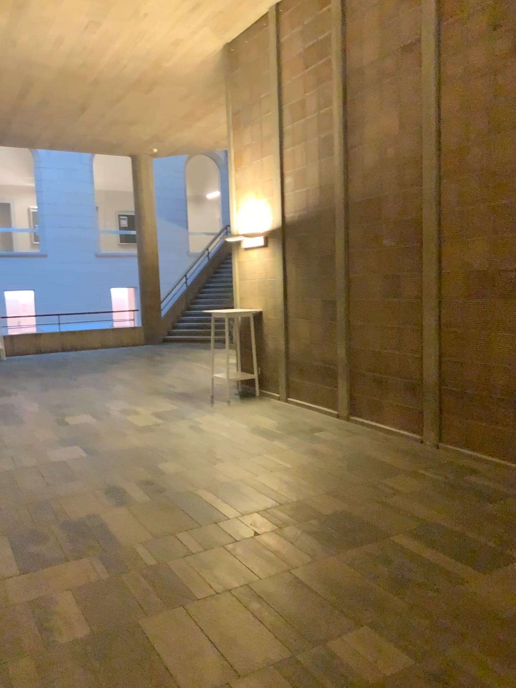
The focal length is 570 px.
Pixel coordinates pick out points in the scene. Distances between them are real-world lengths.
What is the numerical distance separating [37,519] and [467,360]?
3483mm

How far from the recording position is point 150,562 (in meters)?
3.16

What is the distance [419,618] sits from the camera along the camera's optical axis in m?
2.57

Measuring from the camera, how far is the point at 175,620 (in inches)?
103

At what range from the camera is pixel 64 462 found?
16.0 ft

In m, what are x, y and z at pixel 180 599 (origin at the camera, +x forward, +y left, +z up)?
(2.78, 0.37, -1.28)

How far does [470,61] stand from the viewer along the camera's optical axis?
14.9ft

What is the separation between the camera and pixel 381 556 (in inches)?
124

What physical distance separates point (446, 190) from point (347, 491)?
264 cm

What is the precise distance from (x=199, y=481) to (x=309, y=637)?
206cm

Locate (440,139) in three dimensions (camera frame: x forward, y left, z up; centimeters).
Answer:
(488, -157, 168)

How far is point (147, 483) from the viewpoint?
436cm

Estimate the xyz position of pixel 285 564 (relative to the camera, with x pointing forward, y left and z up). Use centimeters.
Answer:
(310, -15, -123)

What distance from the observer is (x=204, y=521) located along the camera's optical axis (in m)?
3.68

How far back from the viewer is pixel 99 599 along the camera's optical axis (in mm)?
2791

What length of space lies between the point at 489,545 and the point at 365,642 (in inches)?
47.6
